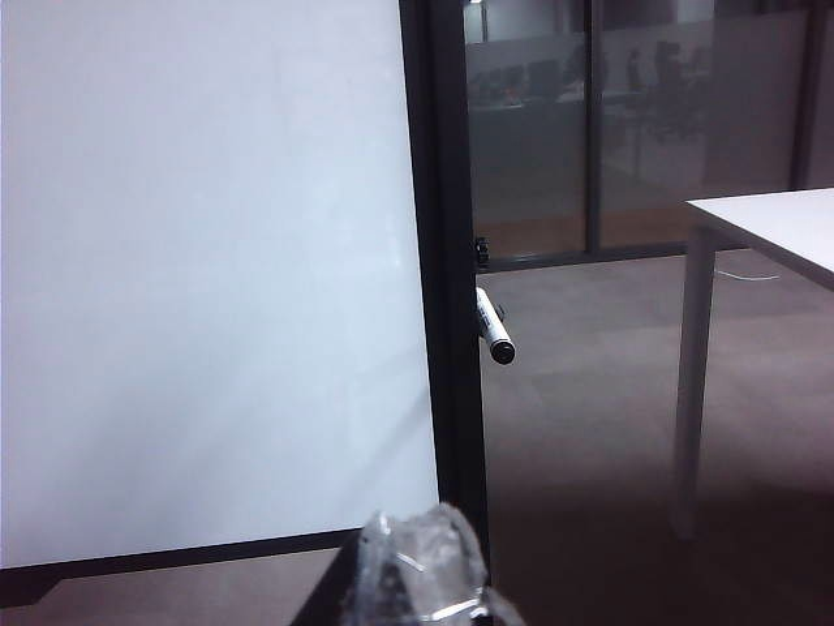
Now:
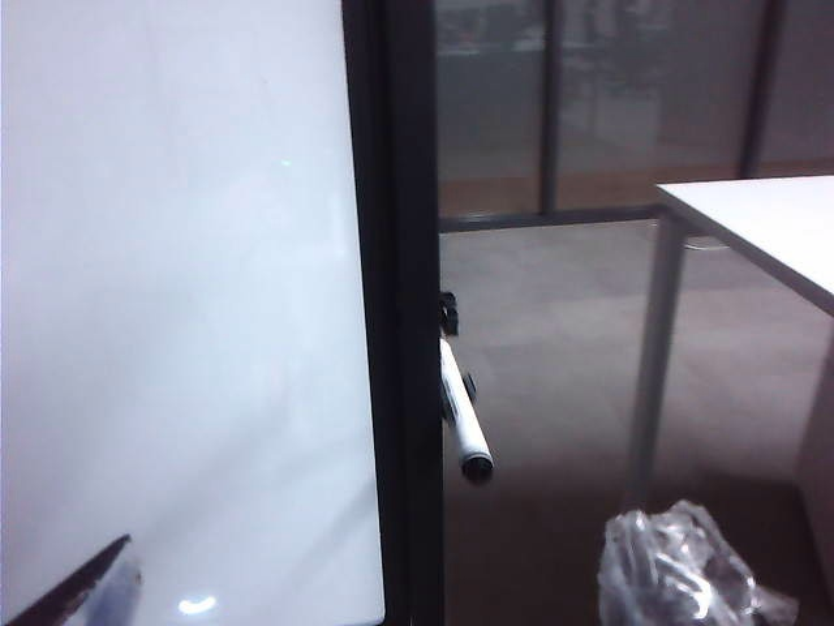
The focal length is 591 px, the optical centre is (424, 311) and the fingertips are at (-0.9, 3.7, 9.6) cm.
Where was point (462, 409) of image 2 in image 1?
[494, 322]
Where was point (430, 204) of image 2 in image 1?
[465, 169]
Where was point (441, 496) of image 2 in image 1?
[480, 388]
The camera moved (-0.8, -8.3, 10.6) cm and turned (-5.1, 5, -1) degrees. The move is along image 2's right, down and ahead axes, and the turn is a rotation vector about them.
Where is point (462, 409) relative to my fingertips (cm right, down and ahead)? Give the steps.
Match in image 1: (494, 322)
Lens distortion: small
With the camera's turn undone = (494, 322) rotated by (5.1, -5, 1) degrees = (442, 270)
Shift in y = 270 - 409 = -139 px
Pixels from centre = 270 - 311 = -41 px
Depth = (focal length · move down - pixels from centre · move ahead) / shift = (591 · (-8.3) - (-41) · 10.6) / (-139) = (-4905.3 - (-434.6)) / (-139) = -4470.7 / (-139) = 32.2 cm
Right of the camera = (x - centre x) · depth / focal length = (462 - 424) · 32.2 / 591 = 2.1 cm
Down from the camera = (y - centre y) · depth / focal length = (409 - 311) · 32.2 / 591 = 5.3 cm
Offset = (right, down, depth) - fingertips = (2.1, 5.3, 32.2) - (-0.9, 3.7, 9.6) = (3.0, 1.6, 22.6) cm
Between the fingers? no
